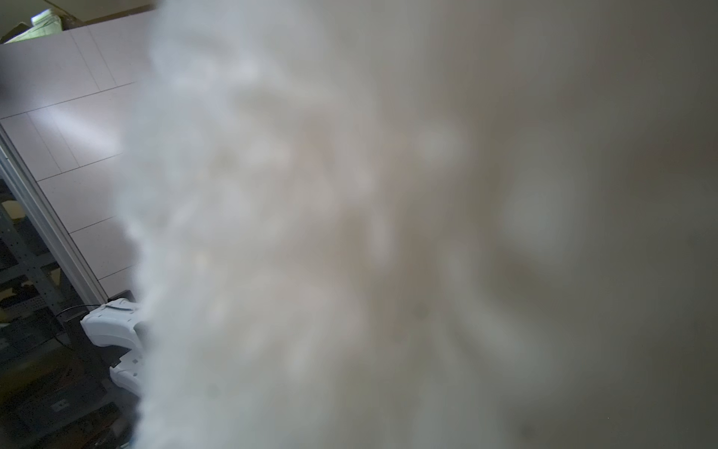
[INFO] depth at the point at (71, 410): 152.9 centimeters
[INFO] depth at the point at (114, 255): 62.4 centimeters
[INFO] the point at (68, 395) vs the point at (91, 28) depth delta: 95.8 centimeters
